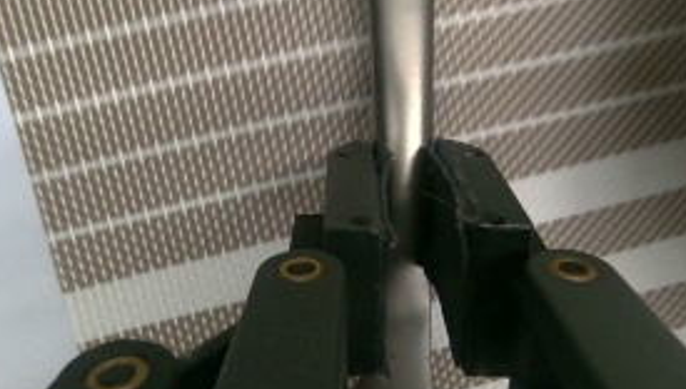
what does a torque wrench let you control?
how tightly a bolt is turned
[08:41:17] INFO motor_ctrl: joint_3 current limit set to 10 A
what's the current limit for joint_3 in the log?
it's set to 10 A.
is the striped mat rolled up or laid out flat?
laid out flat
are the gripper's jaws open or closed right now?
they're closed on something metal.
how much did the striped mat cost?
can't tell from the photo
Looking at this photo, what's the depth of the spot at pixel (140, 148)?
Approx. 11.7 centimeters
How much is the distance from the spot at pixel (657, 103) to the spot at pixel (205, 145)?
Approx. 10.5 centimeters
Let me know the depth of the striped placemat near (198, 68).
Approx. 11.6 centimeters
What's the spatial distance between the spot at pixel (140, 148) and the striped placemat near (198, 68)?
Approx. 2.1 centimeters
